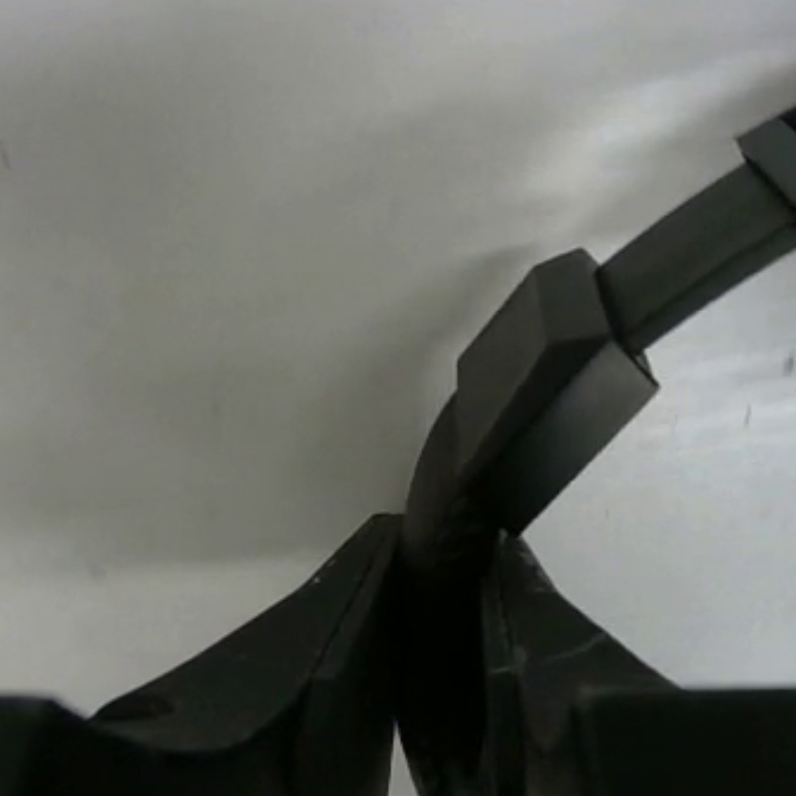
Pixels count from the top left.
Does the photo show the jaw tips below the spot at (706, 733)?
no
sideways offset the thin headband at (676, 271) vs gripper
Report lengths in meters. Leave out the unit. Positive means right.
0.027
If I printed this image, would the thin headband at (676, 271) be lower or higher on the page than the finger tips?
higher
